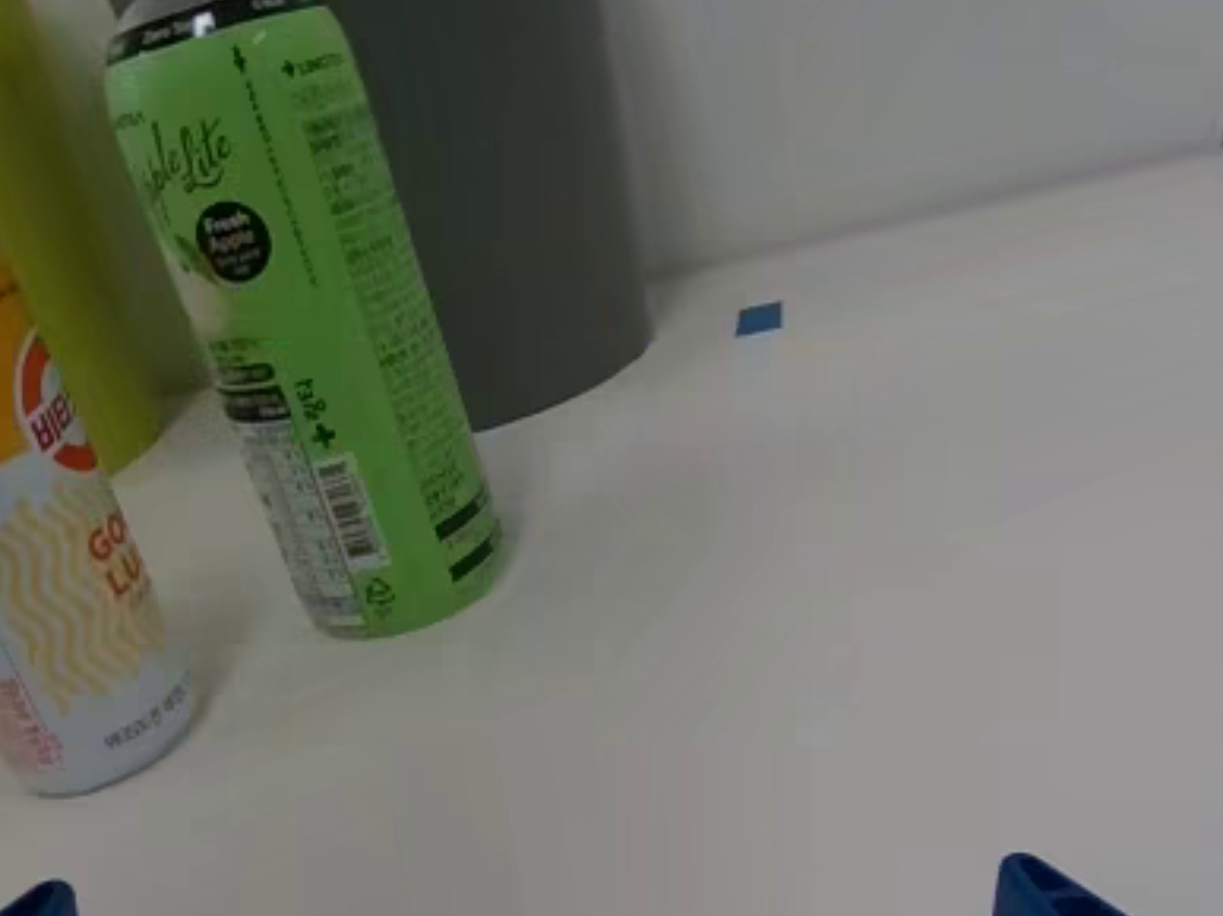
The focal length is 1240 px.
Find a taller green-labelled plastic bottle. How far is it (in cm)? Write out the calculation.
Location: (251, 134)
Endpoints: (175, 269), (394, 189)
Size in the image = √((394 - 175)² + (269 - 189)²) = 233 px
Physical size ≈ 6.0 cm
Depth = focal length × physical size / size in the image = 1240 × 6.0 / 233 = 31.9 cm
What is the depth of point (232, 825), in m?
0.29
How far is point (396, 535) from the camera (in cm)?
33.8
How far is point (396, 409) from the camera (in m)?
0.33
